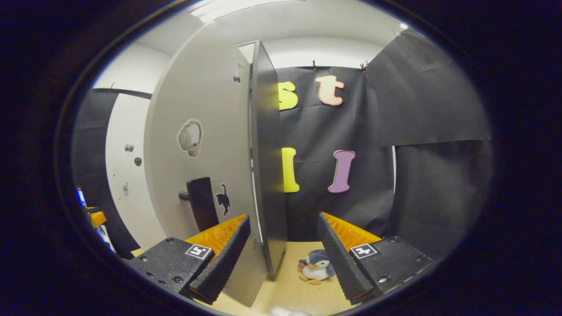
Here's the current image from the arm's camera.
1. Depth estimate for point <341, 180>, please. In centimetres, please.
Depth: 77.8 centimetres.
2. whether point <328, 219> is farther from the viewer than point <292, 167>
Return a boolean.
false
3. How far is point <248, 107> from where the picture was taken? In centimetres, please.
It's 30.5 centimetres away.
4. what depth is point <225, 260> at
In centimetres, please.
6.6 centimetres or so.
